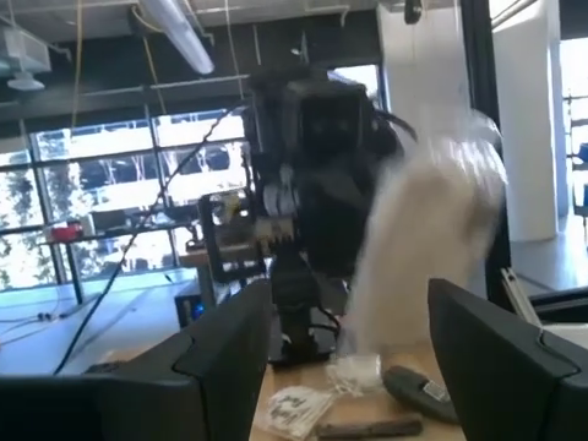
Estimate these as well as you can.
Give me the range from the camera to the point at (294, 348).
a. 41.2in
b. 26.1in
b
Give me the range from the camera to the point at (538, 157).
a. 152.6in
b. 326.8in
a
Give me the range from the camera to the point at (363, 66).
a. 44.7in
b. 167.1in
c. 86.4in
b
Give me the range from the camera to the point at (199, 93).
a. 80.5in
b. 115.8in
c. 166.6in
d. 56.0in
c
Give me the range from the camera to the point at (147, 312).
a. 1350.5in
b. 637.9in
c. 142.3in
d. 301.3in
c
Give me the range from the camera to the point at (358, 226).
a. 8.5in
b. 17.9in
a
